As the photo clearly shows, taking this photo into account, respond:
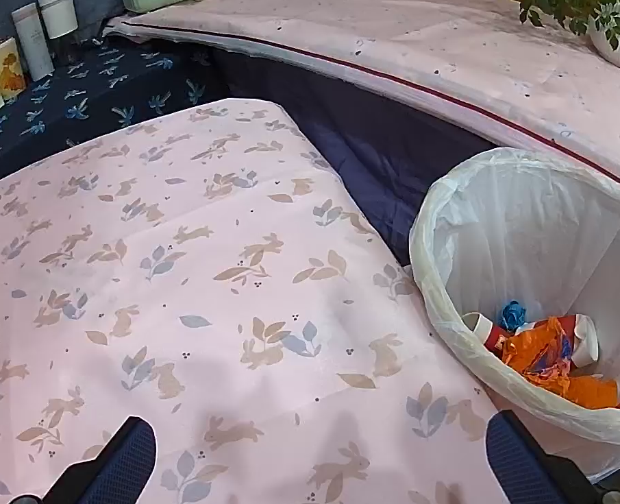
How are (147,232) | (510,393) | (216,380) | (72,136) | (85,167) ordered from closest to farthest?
(510,393) < (216,380) < (147,232) < (85,167) < (72,136)

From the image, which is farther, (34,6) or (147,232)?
(34,6)

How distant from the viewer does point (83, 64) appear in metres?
0.789

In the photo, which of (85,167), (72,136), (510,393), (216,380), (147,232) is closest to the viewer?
(510,393)

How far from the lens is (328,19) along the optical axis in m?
0.594

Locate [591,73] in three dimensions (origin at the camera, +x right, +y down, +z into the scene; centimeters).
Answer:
(39.8, -26.9, 46.7)

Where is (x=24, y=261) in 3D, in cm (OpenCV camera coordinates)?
(-24.1, 0.2, 29.8)

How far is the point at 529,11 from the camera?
1.731ft

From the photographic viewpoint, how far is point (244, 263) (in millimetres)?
276

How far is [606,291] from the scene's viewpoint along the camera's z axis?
0.336 metres

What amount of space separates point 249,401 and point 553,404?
0.513ft

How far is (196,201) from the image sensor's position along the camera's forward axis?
1.063 ft

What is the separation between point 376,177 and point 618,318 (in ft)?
1.645

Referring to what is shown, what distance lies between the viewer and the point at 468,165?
31.8cm

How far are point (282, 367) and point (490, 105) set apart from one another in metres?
0.315

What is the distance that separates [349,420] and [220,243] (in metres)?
0.155

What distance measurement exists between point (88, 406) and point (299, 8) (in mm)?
699

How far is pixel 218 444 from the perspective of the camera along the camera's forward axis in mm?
191

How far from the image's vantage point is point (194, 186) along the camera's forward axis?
1.119 feet

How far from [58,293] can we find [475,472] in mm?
292

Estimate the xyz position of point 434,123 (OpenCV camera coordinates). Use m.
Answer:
(0.131, -0.139, 0.420)

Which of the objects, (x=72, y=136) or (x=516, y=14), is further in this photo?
(x=516, y=14)
